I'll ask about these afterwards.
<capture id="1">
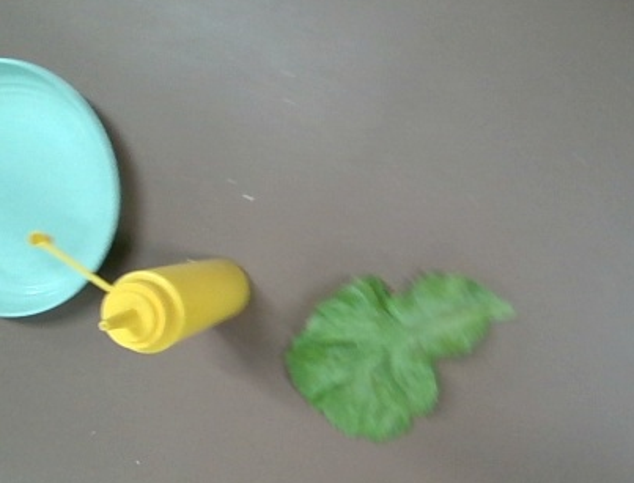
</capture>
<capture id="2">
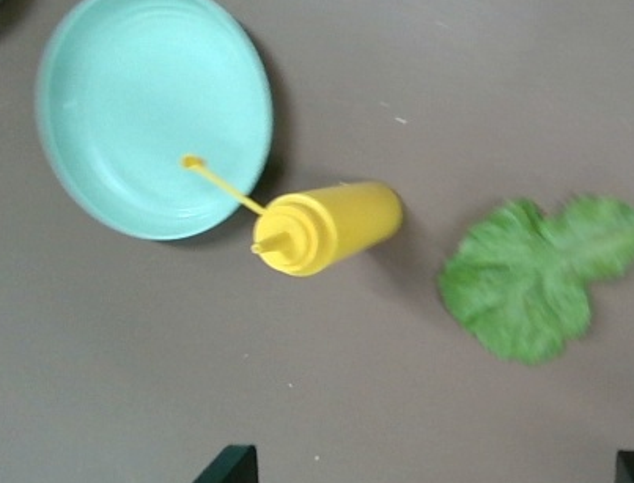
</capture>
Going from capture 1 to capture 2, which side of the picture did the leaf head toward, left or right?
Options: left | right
right
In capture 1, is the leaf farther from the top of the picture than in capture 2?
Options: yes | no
yes
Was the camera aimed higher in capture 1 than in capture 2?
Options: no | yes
yes
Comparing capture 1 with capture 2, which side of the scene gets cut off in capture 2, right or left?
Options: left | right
right
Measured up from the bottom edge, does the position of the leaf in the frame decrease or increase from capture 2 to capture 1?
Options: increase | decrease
decrease
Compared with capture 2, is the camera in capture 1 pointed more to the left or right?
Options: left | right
right
